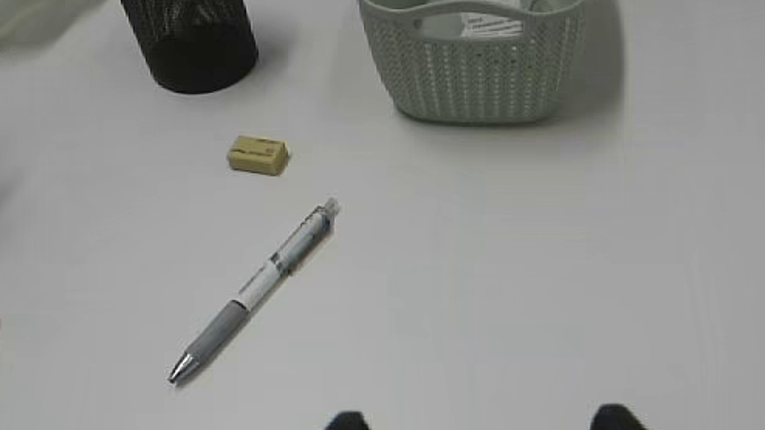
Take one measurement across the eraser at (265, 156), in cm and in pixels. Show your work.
True size ≈ 3.5 cm
Edge pixels: (230, 151), (286, 160)
Size in pixels = √((286 − 230)² + (160 − 151)²) = 57 px
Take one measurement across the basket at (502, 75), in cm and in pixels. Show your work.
True size ≈ 13.2 cm
Edge pixels: (370, 46), (581, 46)
Size in pixels = 581 − 370 = 211 px
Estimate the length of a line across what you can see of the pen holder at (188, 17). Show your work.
True size ≈ 7.4 cm
Edge pixels: (137, 36), (244, 6)
Size in pixels = √((244 − 137)² + (36 − 6)²) = 111 px
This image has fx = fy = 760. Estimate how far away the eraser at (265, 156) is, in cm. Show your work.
Depth = focal length × true size / size in pixels = 760 × 3.5 / 57 = 46.7 cm
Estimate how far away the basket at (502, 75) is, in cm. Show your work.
Depth = focal length × true size / size in pixels = 760 × 13.2 / 211 = 47.5 cm
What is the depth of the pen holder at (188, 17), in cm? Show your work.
Depth = focal length × true size / size in pixels = 760 × 7.4 / 111 = 50.7 cm
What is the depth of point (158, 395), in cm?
39.2
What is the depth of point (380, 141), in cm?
51.1
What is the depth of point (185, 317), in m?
0.422
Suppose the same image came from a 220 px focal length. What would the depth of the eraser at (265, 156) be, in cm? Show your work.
Depth = focal length × true size / size in pixels = 220 × 3.5 / 57 = 13.5 cm
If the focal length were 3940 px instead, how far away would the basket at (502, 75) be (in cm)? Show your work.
Depth = focal length × true size / size in pixels = 3940 × 13.2 / 211 = 246.5 cm
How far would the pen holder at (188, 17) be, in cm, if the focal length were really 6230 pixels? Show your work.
Depth = focal length × true size / size in pixels = 6230 × 7.4 / 111 = 415.3 cm
